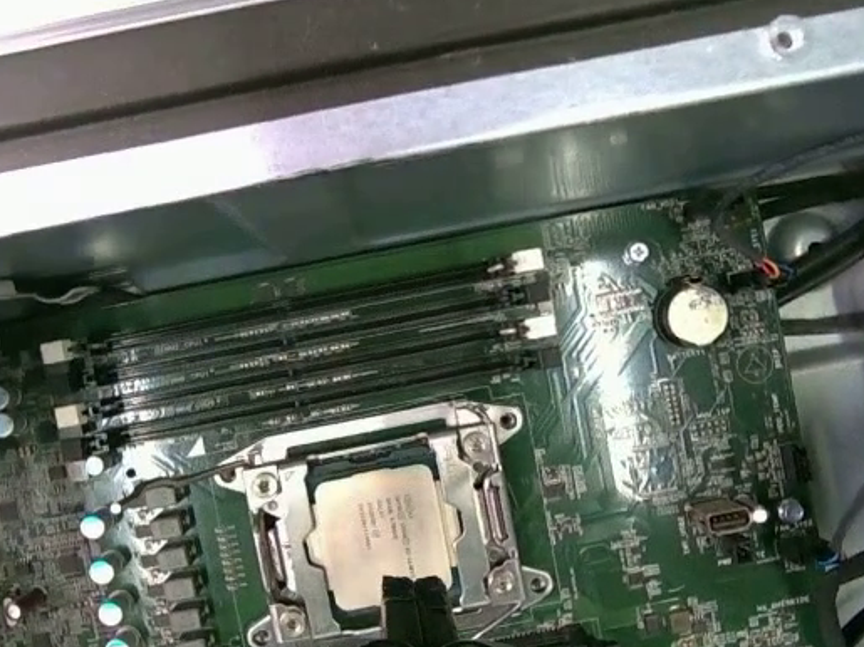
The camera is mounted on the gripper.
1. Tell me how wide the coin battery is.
Approx. 2.4 centimeters.
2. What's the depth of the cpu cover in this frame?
Approx. 21.5 centimeters.
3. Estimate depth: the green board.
Approx. 22.1 centimeters.
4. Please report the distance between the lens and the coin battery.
Approx. 21.4 centimeters.
